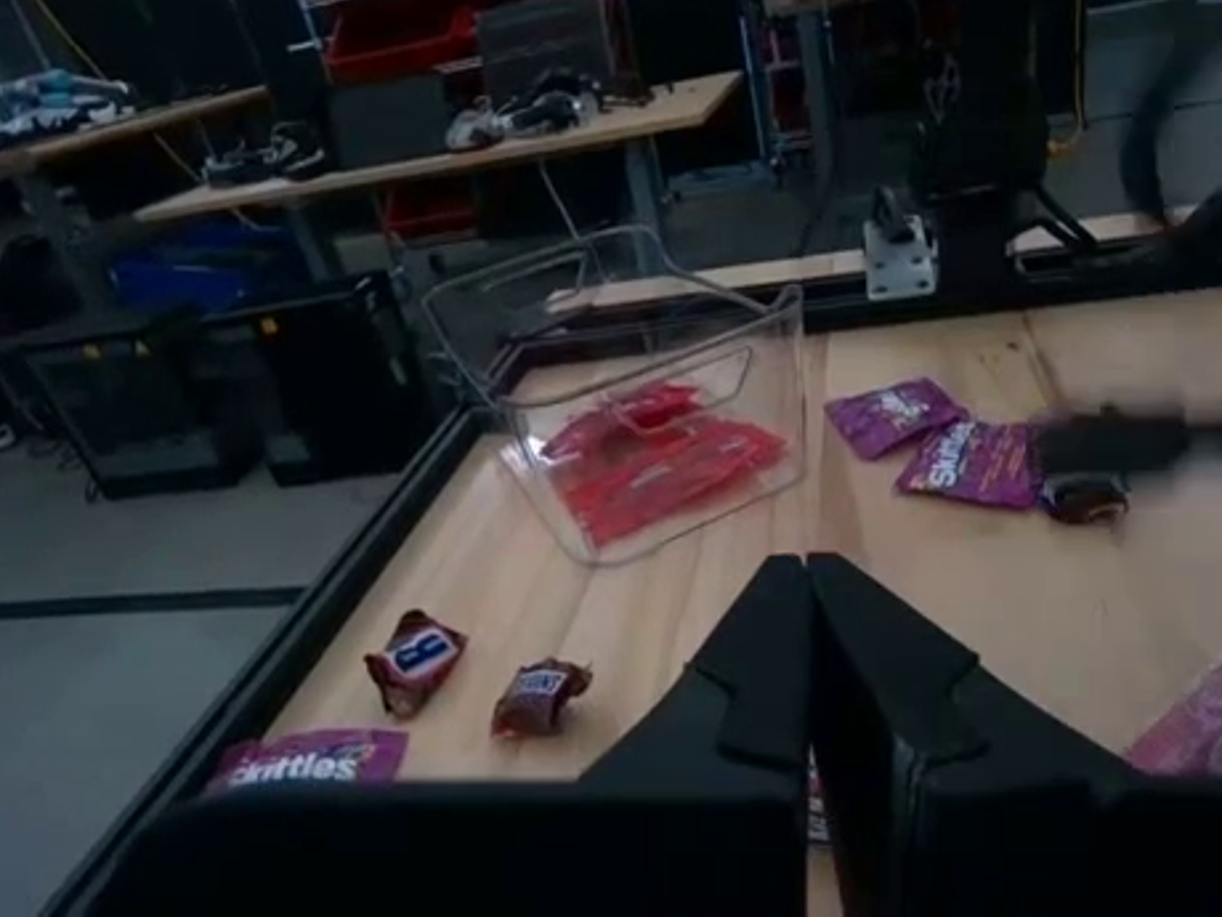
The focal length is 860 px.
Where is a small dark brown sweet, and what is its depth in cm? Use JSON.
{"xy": [551, 681], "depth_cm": 34.9}
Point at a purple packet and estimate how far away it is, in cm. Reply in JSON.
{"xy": [880, 415], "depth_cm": 52.3}
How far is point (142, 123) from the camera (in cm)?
292.7
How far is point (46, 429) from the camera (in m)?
3.002
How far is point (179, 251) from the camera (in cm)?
293.6
